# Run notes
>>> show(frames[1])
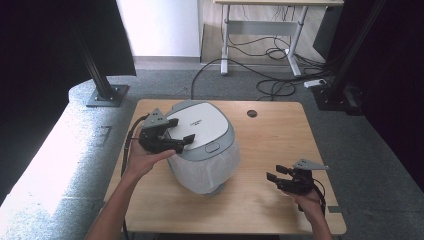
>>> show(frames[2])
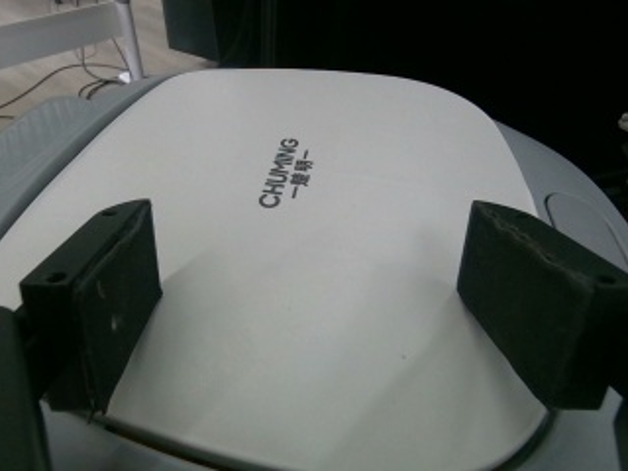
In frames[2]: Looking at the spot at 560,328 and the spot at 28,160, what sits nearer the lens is the spot at 560,328.
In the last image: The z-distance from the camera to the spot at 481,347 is 9.2 centimeters.
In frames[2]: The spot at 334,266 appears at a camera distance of 10.6 centimeters.
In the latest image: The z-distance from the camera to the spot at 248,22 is 168.3 centimeters.
